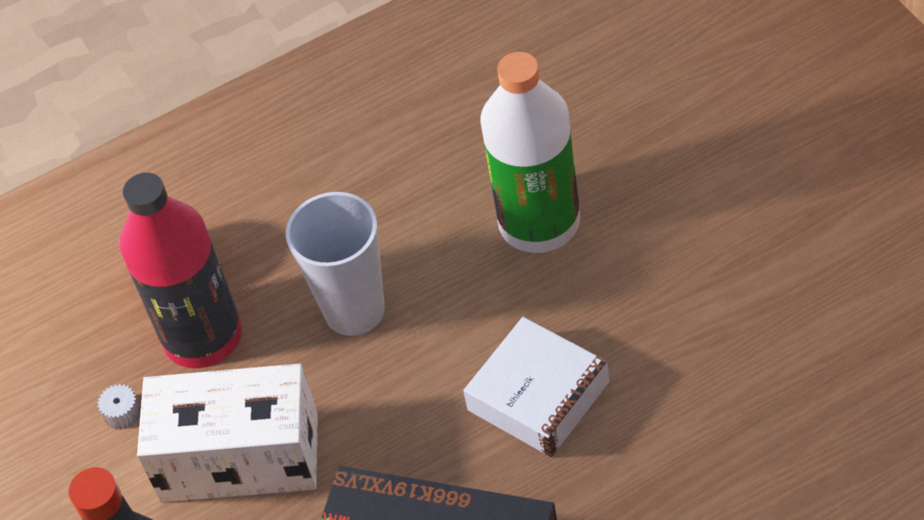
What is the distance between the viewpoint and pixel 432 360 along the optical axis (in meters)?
1.535

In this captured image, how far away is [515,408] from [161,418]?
0.263 metres

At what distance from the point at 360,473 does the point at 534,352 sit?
0.172 meters

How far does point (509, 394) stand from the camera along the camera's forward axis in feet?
4.830

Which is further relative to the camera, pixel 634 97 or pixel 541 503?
pixel 634 97

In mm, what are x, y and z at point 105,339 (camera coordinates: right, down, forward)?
(-289, 64, 1584)

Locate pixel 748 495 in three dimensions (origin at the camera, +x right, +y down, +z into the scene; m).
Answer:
(0.210, 0.172, 1.433)

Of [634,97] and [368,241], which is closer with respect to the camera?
[368,241]

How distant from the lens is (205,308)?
150.1cm

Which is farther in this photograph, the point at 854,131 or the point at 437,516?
the point at 854,131

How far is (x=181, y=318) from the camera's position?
4.917 ft

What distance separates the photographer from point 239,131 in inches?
66.82

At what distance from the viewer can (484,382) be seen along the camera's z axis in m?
1.481

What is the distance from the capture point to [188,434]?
143.6 centimetres

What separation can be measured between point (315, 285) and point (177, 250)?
0.114m

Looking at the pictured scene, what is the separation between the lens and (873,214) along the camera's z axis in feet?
5.140

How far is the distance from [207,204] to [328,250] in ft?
0.525
